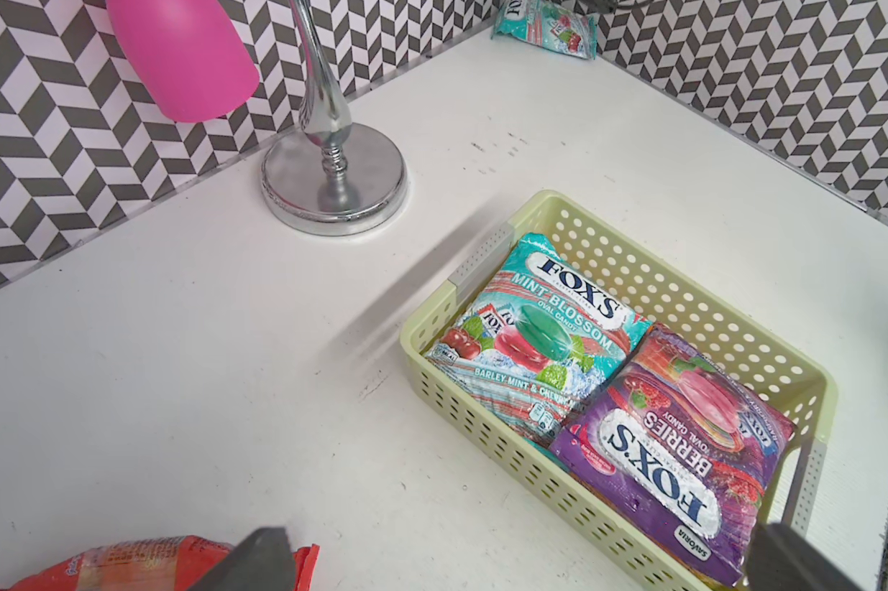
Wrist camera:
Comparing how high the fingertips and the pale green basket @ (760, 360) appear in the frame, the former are lower.
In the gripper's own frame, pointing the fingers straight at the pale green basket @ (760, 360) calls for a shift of 23 centimetres to the right and 17 centimetres down.
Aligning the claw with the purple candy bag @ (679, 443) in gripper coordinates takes 13 centimetres to the right and 17 centimetres down.
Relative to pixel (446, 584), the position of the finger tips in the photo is higher.
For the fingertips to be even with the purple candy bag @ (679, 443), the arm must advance 19 centimetres.
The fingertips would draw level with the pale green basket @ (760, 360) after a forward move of 27 centimetres.
